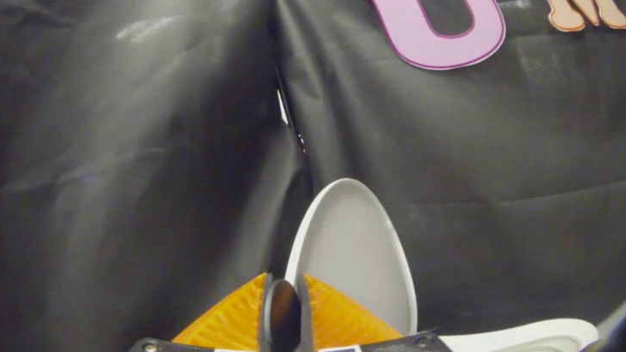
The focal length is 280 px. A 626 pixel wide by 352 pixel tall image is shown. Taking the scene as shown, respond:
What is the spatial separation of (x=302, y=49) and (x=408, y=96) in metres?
0.258

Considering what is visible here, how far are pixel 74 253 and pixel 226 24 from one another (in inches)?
18.85

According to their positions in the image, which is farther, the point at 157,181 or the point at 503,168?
the point at 503,168

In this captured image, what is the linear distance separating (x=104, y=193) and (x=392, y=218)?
0.503 meters

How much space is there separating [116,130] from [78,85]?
10.1 cm

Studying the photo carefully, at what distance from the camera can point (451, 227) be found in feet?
1.617

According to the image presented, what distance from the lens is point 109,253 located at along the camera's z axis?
0.774ft

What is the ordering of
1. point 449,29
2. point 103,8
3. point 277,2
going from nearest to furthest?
point 103,8 < point 449,29 < point 277,2

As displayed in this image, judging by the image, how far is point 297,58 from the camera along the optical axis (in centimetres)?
54.7

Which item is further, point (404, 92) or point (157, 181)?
point (404, 92)

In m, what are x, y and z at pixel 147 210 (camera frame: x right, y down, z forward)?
(-0.190, 0.050, 0.277)

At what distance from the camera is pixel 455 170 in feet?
1.545

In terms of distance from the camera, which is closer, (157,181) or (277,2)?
(157,181)

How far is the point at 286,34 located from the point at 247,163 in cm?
38.2

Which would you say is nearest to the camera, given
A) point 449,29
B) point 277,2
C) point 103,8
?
point 103,8

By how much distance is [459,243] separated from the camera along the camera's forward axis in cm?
49.1

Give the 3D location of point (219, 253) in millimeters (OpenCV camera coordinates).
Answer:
(-118, 118, 331)

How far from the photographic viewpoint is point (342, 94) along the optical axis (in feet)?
1.726

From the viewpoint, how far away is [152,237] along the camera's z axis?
0.276 meters

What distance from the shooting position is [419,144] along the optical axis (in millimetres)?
491

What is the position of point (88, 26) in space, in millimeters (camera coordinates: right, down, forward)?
(-336, -252, 245)

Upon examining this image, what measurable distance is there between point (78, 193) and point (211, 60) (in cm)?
29.6

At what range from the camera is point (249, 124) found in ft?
1.358
